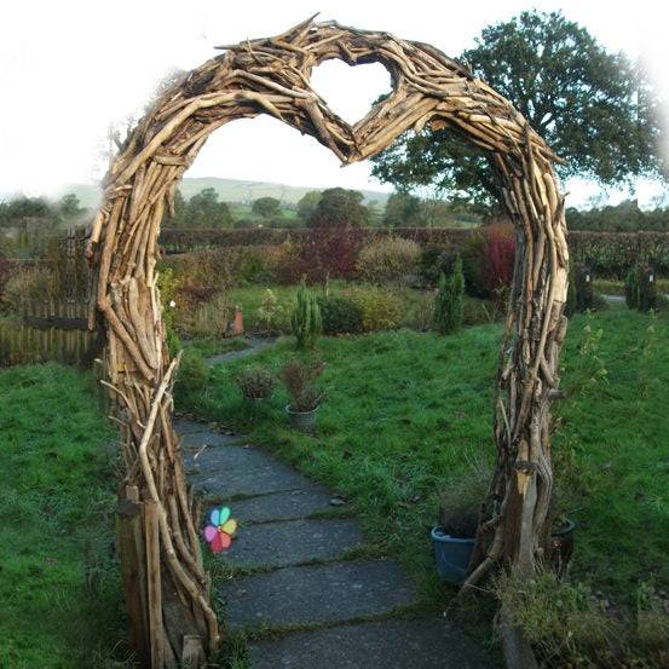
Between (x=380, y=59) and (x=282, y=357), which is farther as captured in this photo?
(x=282, y=357)

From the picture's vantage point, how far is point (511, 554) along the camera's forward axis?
3.86m

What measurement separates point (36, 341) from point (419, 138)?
1646 centimetres

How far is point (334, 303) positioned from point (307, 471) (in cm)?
702

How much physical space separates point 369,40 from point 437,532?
8.66 feet

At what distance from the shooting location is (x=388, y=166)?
2882 centimetres

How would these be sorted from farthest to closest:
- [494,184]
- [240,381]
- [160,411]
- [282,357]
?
[282,357] > [240,381] > [494,184] > [160,411]

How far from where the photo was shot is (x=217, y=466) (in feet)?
22.7

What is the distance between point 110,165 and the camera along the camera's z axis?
3096mm

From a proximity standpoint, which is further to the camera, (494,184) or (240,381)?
(240,381)

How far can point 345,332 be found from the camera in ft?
44.1

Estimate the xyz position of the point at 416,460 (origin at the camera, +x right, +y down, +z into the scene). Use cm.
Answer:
(66, 101, 642)

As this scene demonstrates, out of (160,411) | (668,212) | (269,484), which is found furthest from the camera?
(668,212)

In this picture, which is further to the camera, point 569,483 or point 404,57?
point 569,483

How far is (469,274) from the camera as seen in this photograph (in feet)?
55.8

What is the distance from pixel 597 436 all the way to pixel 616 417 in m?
0.60

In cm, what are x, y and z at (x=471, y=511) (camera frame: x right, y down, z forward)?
(77, 100, 452)

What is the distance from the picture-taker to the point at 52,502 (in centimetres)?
584

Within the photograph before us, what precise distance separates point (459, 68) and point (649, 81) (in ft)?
98.8

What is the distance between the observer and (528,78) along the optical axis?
94.8ft

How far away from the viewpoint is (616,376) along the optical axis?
27.7ft

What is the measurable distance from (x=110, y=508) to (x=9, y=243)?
686 inches

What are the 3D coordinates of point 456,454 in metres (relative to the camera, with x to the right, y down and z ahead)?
(0.98, 0.96, 6.40)
